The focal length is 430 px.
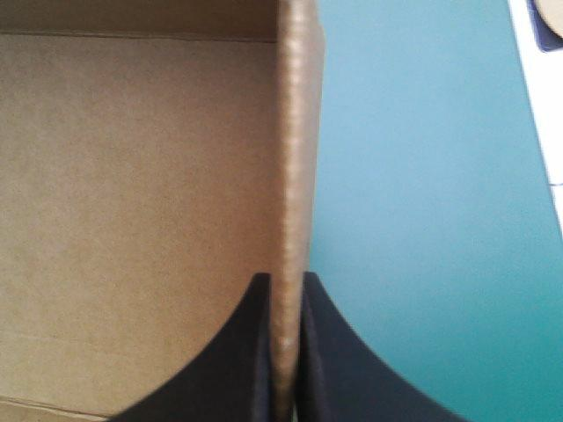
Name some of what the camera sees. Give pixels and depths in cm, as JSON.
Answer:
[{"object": "white strip", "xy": [541, 105], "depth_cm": 28.5}, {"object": "tray floor", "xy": [133, 202], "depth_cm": 18.4}]

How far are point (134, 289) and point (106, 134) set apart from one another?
0.223ft

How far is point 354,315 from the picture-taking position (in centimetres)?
28.0

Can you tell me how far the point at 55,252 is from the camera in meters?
0.20

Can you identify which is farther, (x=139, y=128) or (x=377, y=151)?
(x=377, y=151)

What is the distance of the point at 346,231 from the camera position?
0.28m

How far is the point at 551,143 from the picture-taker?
284 mm

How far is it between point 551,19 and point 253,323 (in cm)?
30.2

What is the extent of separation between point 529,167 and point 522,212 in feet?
0.10

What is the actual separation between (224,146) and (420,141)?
158mm

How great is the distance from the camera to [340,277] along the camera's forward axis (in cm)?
28.1

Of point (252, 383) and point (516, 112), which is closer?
point (252, 383)

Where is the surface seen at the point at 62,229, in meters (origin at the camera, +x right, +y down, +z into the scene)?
(-0.096, 0.017, 0.193)

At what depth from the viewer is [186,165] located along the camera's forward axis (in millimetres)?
178

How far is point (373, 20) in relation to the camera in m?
0.28

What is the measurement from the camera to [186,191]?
17.9 centimetres

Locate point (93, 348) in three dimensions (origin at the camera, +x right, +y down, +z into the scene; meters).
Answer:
(-0.085, 0.072, 0.200)

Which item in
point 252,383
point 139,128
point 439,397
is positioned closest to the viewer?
point 252,383
